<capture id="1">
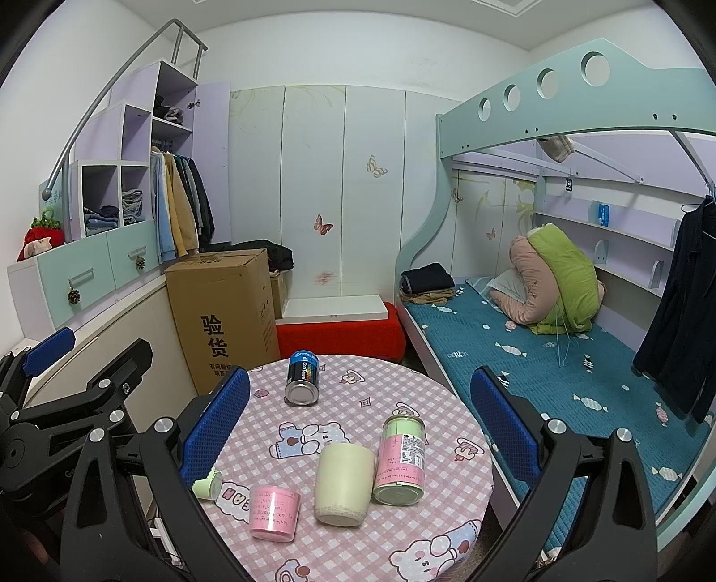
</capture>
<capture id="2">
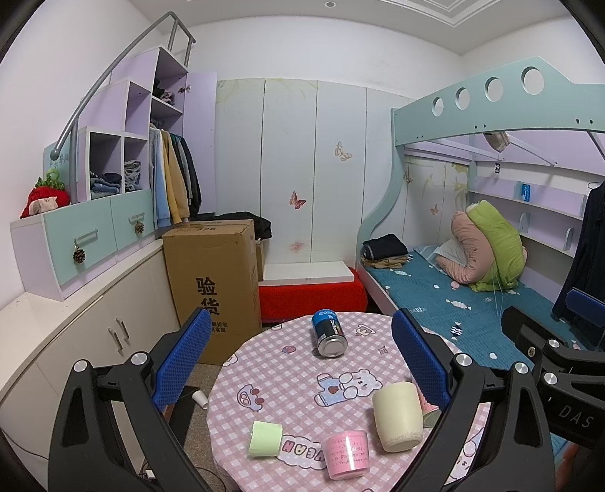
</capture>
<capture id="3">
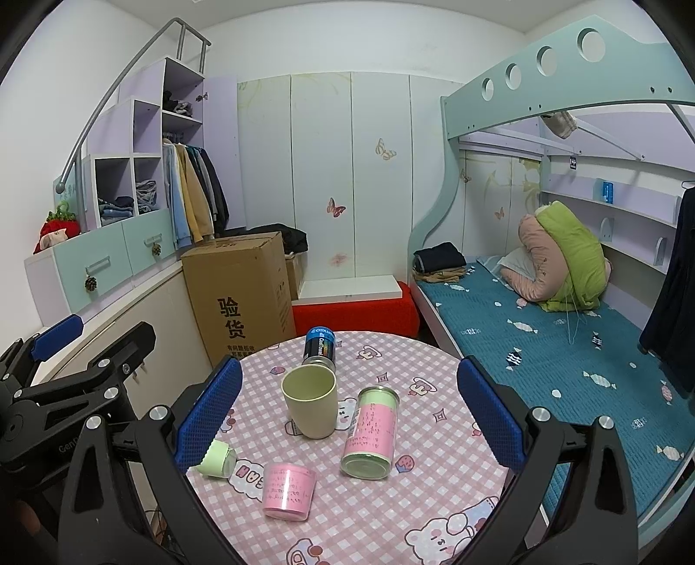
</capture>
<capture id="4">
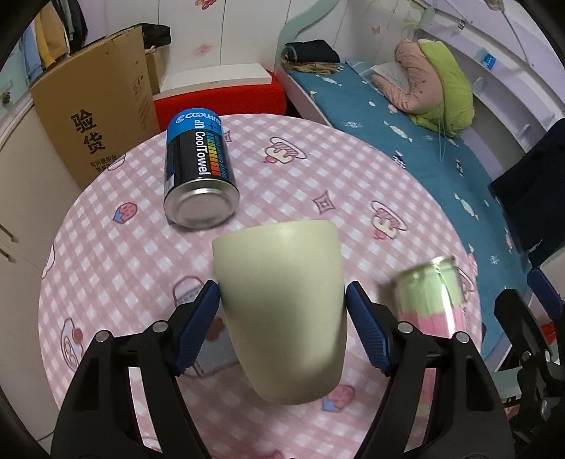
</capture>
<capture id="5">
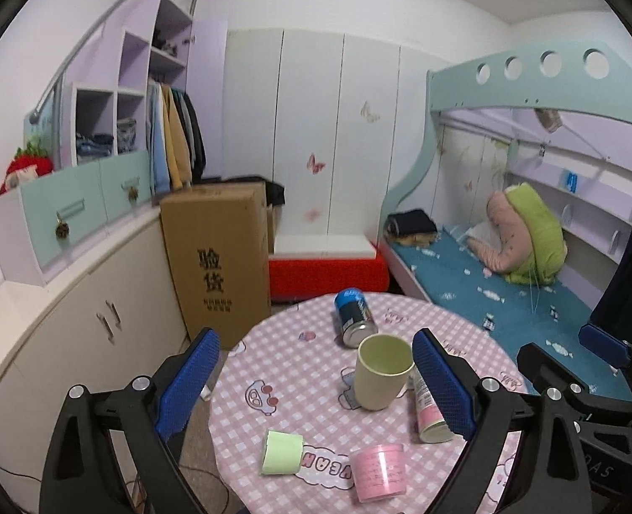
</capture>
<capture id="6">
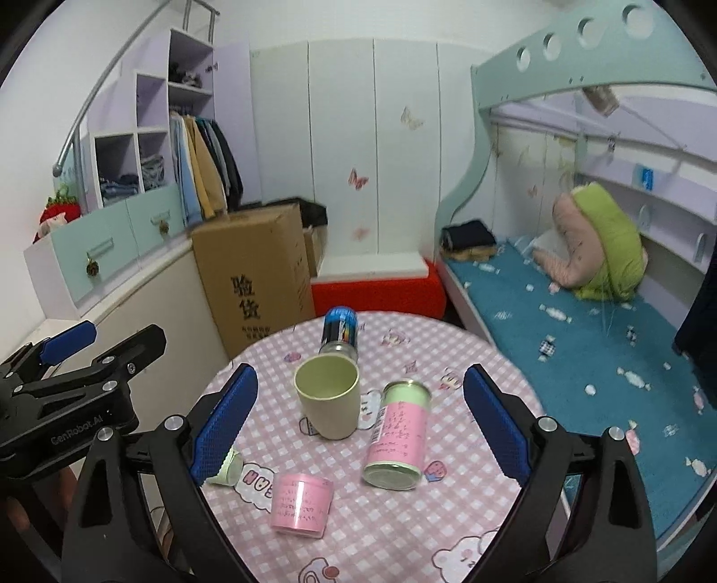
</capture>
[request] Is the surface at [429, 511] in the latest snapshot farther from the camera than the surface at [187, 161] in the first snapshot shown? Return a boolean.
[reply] false
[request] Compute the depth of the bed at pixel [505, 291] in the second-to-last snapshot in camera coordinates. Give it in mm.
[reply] ~1137 millimetres
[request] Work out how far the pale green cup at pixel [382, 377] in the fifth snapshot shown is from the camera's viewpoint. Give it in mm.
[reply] ~284 millimetres
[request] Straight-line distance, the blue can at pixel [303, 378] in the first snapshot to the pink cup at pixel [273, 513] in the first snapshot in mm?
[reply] ~269 millimetres
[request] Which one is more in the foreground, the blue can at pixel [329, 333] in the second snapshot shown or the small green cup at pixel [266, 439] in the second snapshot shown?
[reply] the small green cup
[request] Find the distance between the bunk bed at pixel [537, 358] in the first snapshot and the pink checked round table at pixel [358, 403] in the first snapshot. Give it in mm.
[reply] ~990 millimetres
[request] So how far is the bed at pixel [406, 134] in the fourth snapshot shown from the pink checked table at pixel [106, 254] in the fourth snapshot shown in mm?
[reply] ~1193 millimetres
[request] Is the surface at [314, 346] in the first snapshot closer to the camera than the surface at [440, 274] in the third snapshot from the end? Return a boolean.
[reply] false
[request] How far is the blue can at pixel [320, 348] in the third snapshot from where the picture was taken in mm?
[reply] ~499 millimetres
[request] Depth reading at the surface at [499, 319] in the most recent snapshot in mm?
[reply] ~1016 millimetres
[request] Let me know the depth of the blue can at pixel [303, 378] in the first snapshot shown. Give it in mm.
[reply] ~489 millimetres
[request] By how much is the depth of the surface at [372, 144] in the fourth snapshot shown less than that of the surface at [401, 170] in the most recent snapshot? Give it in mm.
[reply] 792 millimetres
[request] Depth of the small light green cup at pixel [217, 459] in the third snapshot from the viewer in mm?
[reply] ~273 millimetres
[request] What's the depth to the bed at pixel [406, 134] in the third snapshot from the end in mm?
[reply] ~895 millimetres
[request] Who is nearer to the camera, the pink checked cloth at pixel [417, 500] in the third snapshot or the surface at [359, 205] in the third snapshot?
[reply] the pink checked cloth at pixel [417, 500] in the third snapshot
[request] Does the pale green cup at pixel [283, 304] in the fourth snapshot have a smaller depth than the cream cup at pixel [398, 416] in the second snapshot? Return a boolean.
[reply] true
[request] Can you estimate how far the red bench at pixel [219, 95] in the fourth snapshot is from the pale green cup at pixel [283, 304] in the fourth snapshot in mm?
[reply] ~1187 millimetres
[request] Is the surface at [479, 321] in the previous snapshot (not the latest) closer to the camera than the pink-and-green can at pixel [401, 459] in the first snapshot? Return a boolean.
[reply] false
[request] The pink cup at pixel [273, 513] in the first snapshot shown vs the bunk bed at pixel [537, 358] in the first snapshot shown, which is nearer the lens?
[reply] the pink cup
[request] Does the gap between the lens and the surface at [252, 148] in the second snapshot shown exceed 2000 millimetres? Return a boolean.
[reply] false
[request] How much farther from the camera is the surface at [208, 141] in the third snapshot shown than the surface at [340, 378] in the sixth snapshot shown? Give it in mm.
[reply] 1070 millimetres
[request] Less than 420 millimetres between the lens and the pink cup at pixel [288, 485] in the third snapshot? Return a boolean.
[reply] true
